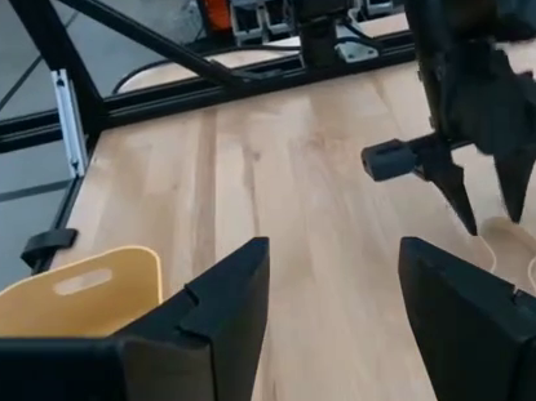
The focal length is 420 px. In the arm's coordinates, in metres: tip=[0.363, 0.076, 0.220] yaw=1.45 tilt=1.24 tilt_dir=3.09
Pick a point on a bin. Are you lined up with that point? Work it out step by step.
Bin: pixel (71, 294)
Spot straight below the gripper: below the image
Error right in the image ~ -0.230 m
Error up in the image ~ 0.128 m
Image right, in the arm's axes = (cos(yaw), sin(yaw)) = (cos(1.45), sin(1.45)) = (0.121, 0.993)
Image up, in the arm's axes = (-sin(yaw), cos(yaw)) = (-0.993, 0.121)
Move = error right * image right + error up * image up = -0.230 * (0.121, 0.993) + 0.128 * (-0.993, 0.121) = (-0.155, -0.213) m
Target = tip + move = (0.363, 0.076) + (-0.155, -0.213) = (0.208, -0.137) m
Distance to move = sqrt((-0.155)**2 + (-0.213)**2) = 0.263 m
Lined up (within 0.02 m)? 0.263 >= 0.02, so no
